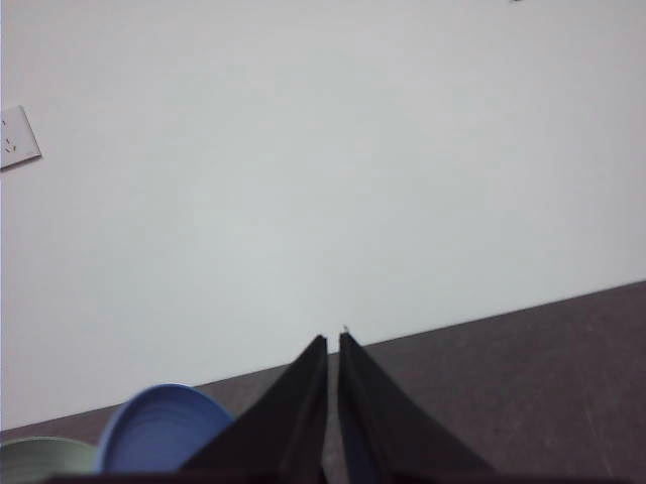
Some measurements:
Operator: Could you tell me how far to the left or right the blue plate near (163,426) is from the fingers? A rough figure will do.
Robot: 138 millimetres left.
Operator: Relative to the claw's center line in the wrist camera, how far up or down is the blue plate near (163,426)? A rough figure will do.
Robot: 205 millimetres down.
Operator: Project the fingertip-to-blue plate near (163,426) vector onto the approach axis: how long is it? A rough figure will do.
Robot: Approx. 190 millimetres.
